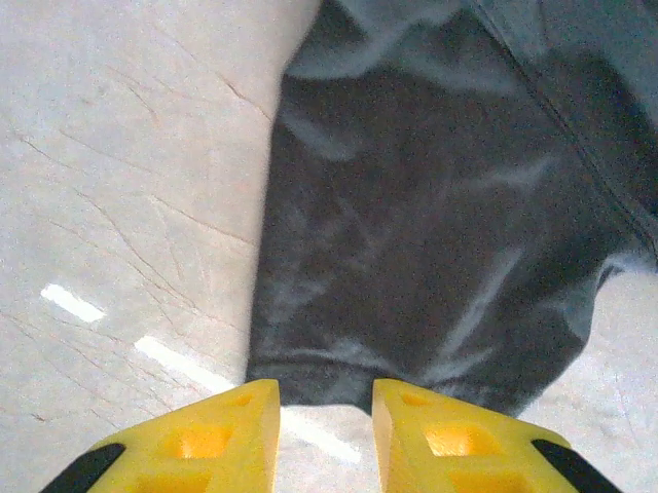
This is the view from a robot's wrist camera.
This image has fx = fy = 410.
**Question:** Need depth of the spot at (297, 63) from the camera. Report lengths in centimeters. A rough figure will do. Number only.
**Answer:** 16

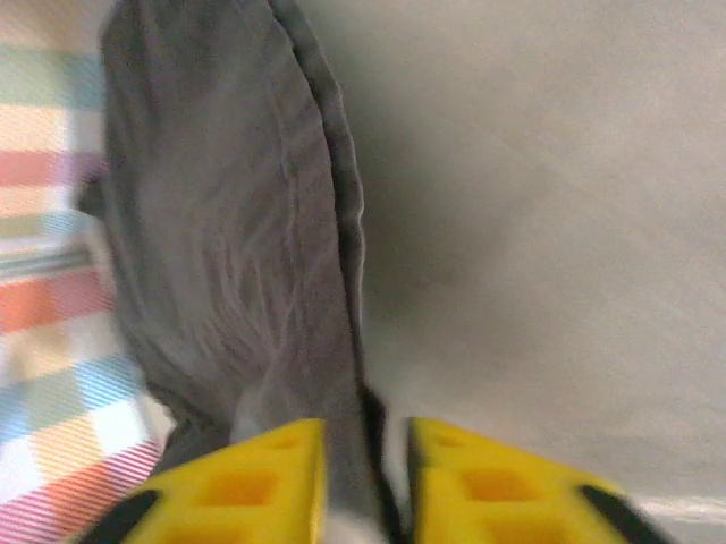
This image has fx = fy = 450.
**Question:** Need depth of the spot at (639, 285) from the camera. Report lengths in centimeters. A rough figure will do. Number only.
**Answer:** 20

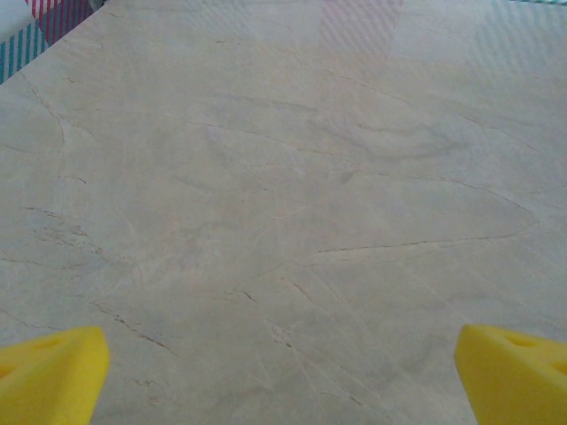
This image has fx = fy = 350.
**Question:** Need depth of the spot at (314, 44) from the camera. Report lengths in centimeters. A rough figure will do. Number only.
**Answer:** 29

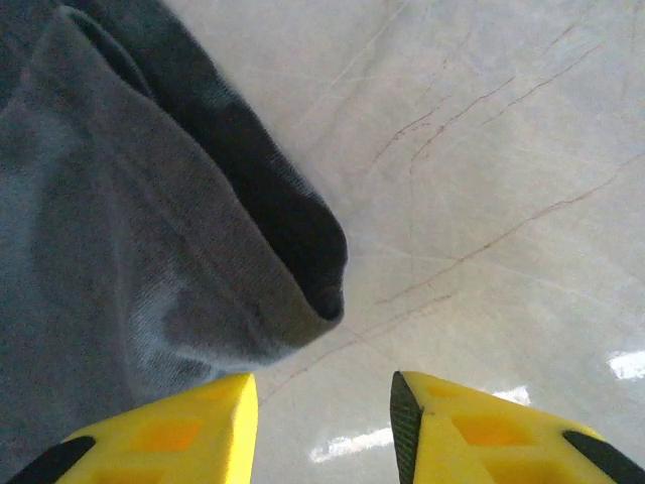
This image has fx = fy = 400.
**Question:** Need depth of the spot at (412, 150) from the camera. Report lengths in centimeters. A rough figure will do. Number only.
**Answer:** 10

